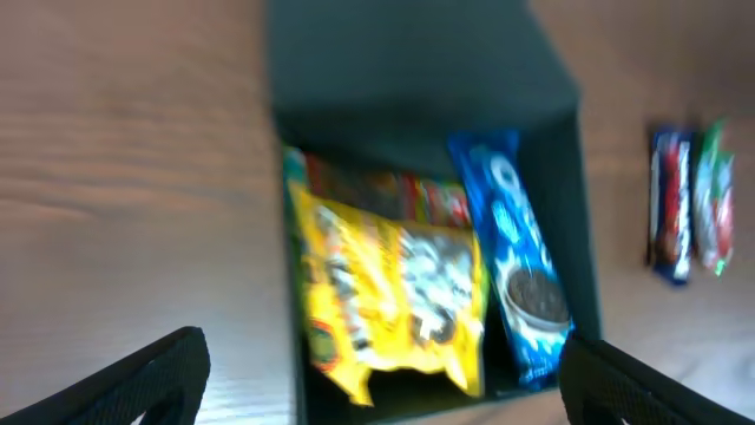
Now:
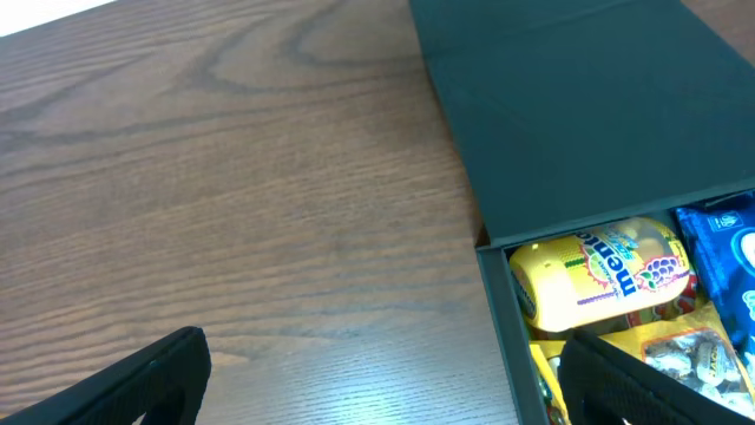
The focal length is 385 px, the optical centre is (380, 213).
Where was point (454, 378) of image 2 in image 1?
[227, 272]
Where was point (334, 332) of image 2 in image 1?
[91, 204]
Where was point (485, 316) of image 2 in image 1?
[273, 213]
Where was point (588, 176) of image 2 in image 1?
[382, 66]
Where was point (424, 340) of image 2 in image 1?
[200, 228]
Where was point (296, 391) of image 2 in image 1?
[22, 268]
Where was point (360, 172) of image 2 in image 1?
[162, 32]
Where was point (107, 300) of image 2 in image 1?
out of view
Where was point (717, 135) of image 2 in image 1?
[498, 61]
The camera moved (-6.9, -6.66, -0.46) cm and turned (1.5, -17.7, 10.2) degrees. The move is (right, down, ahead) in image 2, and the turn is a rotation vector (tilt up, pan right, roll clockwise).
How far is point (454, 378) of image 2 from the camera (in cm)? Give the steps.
Same point in image 1: (227, 272)
Lens distortion: small
Corrected for the turn = (227, 272) rotated by (-1.5, 17.7, -10.2) degrees = (365, 293)
Shift in x = 365 − 454 = -89 px
Pixels from centre = 365 − 380 = -15 px
Depth = (focal length × move right − pixels from centre × move ahead) / shift = (385 × (-6.9) − (-15) × (-0.46)) / (-89) = (-2656.5 − 6.9) / (-89) = -2663.4 / (-89) = 29.9 cm
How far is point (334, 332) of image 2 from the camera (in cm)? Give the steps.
Same point in image 1: (91, 204)
Lens distortion: small
Corrected for the turn = (91, 204) rotated by (-1.5, 17.7, -10.2) degrees = (248, 249)
Shift in x = 248 − 334 = -86 px
Pixels from centre = 248 − 380 = -132 px
Depth = (focal length × move right − pixels from centre × move ahead) / shift = (385 × (-6.9) − (-132) × (-0.46)) / (-86) = (-2656.5 − 60.72) / (-86) = -2717.22 / (-86) = 31.6 cm
